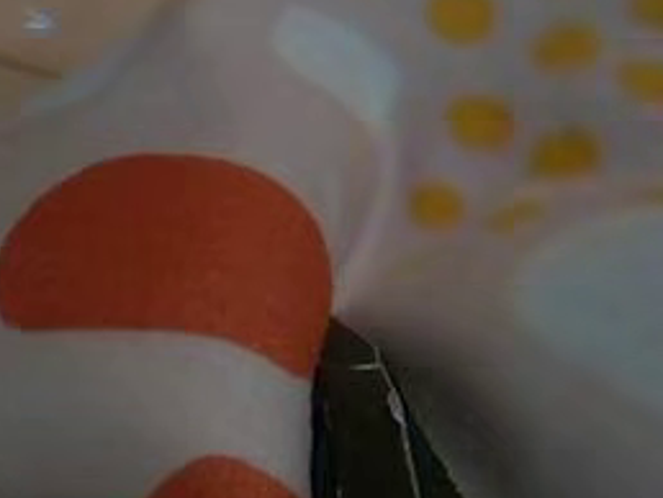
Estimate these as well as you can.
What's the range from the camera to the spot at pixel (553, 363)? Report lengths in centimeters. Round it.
10
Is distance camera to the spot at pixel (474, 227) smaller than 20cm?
Yes.
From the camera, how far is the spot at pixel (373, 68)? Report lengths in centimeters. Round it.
13
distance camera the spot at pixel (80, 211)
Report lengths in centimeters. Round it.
9
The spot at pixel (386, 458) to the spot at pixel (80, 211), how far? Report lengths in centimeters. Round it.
3
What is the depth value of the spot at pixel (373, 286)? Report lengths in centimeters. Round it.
12
